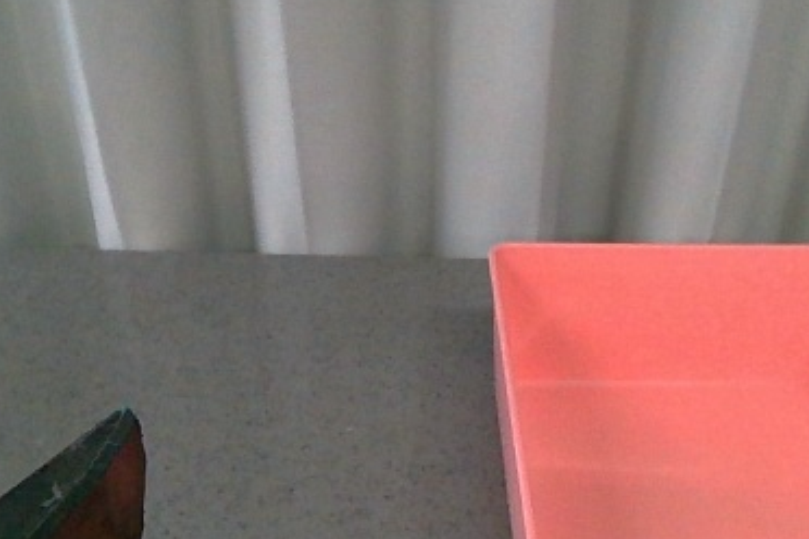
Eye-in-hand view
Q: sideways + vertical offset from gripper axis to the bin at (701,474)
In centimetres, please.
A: right by 15.2cm and down by 29.0cm
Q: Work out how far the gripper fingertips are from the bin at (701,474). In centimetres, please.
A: 43.5cm
